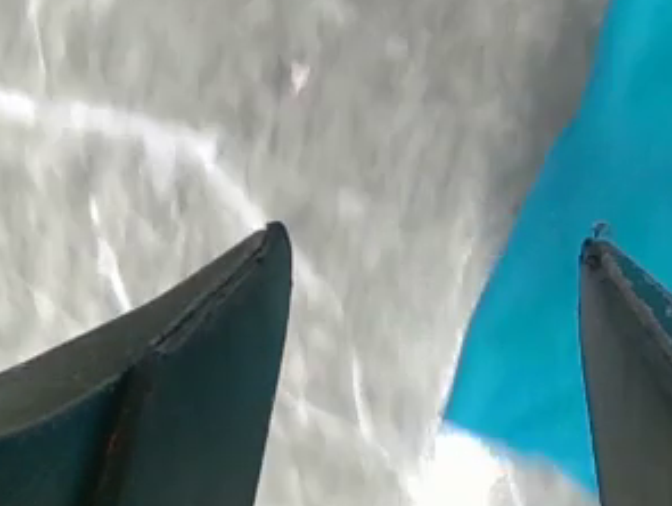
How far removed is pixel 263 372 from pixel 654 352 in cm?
6.2

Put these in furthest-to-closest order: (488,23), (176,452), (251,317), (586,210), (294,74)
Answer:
1. (294,74)
2. (488,23)
3. (586,210)
4. (251,317)
5. (176,452)

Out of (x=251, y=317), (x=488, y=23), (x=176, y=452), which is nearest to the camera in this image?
(x=176, y=452)

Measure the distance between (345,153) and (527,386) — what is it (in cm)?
9.8

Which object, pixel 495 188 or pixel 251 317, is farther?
pixel 495 188

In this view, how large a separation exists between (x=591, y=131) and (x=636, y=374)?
13.4cm

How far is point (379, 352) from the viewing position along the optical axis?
0.299 metres

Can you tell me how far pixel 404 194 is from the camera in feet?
0.959

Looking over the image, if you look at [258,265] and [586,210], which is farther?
[586,210]

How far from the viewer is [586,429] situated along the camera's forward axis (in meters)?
0.250

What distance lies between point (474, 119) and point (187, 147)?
0.330 ft

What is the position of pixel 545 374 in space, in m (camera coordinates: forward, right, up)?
(0.253, 0.060, -0.035)

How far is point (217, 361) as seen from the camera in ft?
0.374

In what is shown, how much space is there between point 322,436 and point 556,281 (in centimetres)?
10.5

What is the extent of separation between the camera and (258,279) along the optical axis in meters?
0.132

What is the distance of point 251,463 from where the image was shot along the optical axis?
13.3 cm

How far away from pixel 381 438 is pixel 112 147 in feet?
0.450

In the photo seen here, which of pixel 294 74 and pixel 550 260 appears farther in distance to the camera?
pixel 294 74

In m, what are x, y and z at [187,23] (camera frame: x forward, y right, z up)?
(0.312, -0.051, 0.079)

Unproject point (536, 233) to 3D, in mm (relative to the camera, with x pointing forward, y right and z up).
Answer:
(241, 55, 5)

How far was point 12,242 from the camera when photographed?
0.340 m

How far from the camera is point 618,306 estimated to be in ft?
0.375

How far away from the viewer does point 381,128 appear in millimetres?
293
